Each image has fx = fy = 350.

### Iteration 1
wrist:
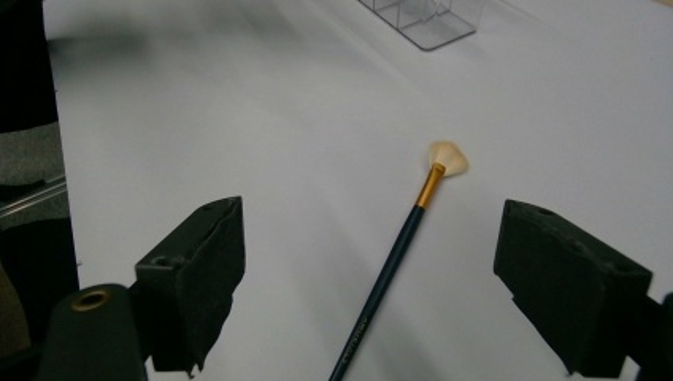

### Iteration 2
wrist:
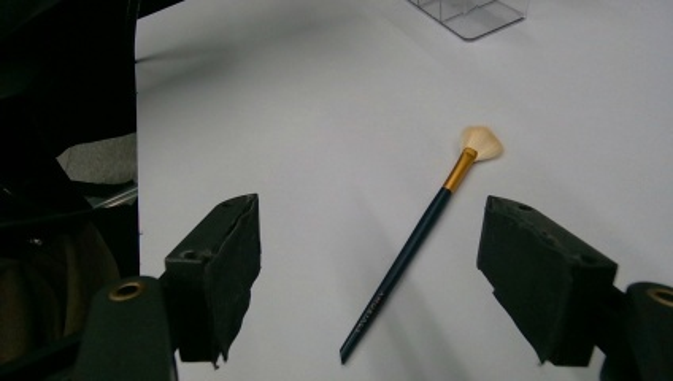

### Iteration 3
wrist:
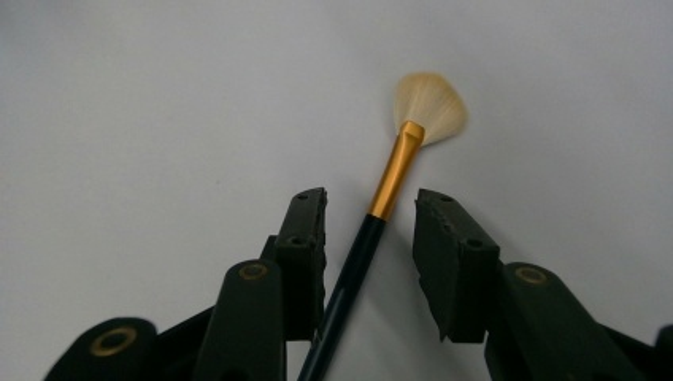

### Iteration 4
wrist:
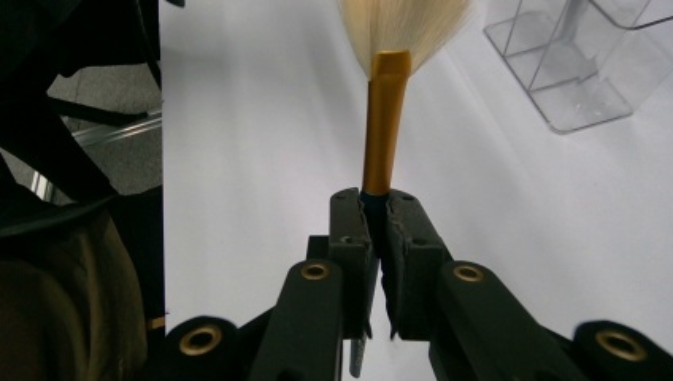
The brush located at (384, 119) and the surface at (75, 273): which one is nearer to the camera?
The brush located at (384, 119)
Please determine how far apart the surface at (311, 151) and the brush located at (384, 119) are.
Roughly 19.4 centimeters
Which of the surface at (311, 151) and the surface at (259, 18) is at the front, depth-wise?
The surface at (311, 151)
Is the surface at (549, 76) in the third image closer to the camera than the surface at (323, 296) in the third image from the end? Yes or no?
Yes
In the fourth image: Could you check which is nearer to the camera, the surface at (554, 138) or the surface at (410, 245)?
The surface at (410, 245)
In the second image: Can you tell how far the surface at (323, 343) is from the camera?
Roughly 16.9 centimeters
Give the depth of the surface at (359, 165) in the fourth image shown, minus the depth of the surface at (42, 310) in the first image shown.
-5.1 centimeters
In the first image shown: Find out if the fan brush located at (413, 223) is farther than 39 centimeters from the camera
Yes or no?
No
